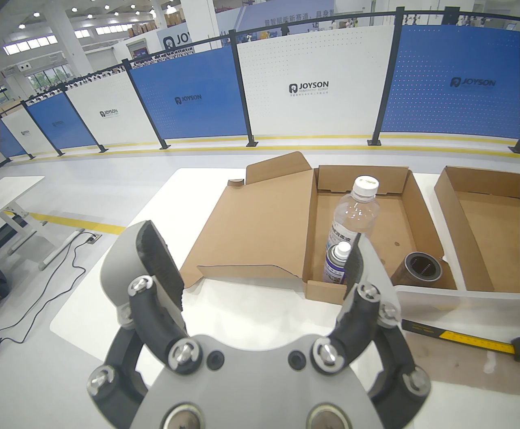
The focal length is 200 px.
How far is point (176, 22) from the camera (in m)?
2.23
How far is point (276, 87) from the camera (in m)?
2.06
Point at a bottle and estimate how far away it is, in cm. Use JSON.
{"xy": [356, 212], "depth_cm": 27.3}
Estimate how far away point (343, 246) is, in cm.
27.4
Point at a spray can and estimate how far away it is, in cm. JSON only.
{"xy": [336, 255], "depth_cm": 27.8}
